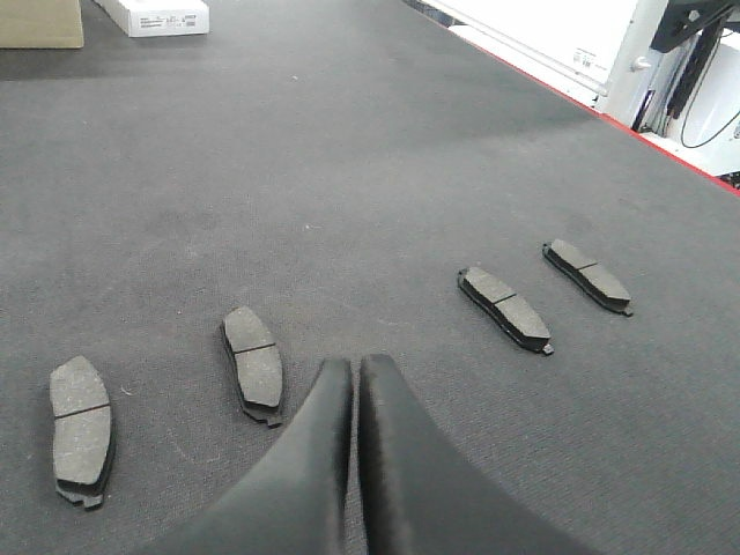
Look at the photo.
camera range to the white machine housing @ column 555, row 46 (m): 1.076
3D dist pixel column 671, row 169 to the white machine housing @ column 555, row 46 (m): 0.373
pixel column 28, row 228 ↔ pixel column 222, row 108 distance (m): 0.337
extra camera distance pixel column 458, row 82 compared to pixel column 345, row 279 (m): 0.482
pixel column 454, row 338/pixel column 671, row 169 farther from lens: pixel column 671, row 169
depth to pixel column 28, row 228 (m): 0.519
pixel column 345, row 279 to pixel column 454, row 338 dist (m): 0.113
